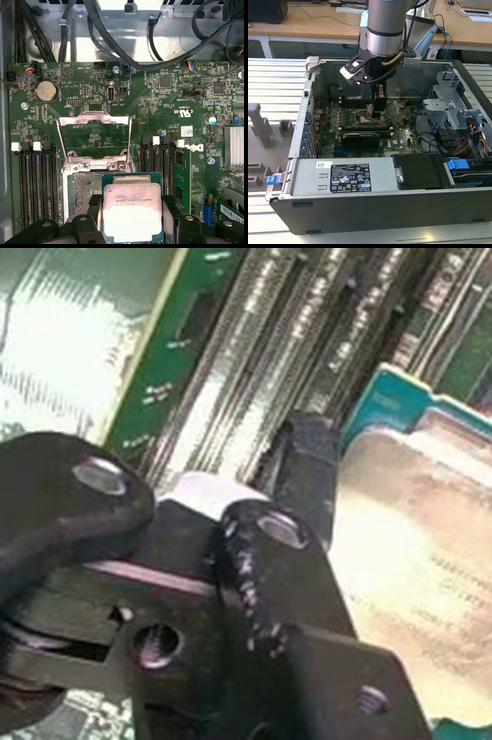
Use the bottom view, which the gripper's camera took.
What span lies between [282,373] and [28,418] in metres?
0.055

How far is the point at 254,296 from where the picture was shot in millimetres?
194

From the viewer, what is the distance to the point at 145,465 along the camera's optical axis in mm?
208

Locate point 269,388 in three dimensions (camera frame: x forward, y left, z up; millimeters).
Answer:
(202, -5, 21)

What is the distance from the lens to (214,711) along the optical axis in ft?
0.356

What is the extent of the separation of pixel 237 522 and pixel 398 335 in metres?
0.093

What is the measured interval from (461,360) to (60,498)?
0.378 feet

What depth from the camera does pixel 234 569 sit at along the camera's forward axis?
10.4cm

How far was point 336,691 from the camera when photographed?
0.083 meters

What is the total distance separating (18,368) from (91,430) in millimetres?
18

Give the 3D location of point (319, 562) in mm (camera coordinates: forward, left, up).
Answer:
(110, -8, -8)

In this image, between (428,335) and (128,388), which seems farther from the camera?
(428,335)

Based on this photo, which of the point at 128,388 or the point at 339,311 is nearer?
the point at 128,388

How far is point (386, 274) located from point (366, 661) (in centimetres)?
11.7

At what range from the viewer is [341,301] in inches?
7.61

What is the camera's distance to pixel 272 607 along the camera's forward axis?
0.096 meters

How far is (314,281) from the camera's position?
0.193 meters

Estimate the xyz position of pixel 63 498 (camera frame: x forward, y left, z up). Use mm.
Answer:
(101, 18, -1)

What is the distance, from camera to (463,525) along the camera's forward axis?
135 mm
